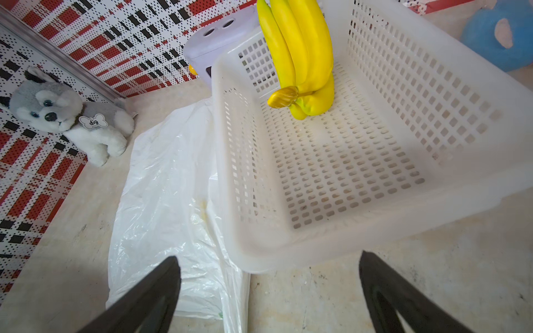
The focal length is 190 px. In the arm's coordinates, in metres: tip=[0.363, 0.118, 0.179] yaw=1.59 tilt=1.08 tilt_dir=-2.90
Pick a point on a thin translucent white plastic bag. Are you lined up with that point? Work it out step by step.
Thin translucent white plastic bag: at (167, 220)
Going straight down, the gripper lands at: (321, 283)
Gap right in the picture ≈ -0.264 m
Gap up in the picture ≈ 0.096 m
Picture right, in the arm's axes = (cos(yaw), sin(yaw)) = (cos(1.59), sin(1.59)) = (-0.019, 1.000)
Picture up, in the arm's axes = (-sin(yaw), cos(yaw)) = (-1.000, -0.019)
Move = gap right × picture right + gap up × picture up = -0.264 × (-0.019, 1.000) + 0.096 × (-1.000, -0.019) = (-0.091, -0.266) m
Target = tip + move = (0.363, 0.118) + (-0.091, -0.266) = (0.272, -0.148) m
Distance to move = √((-0.091)² + (-0.266)²) = 0.281 m
Lined up (within 0.02 m)? 0.281 ≥ 0.02, so no
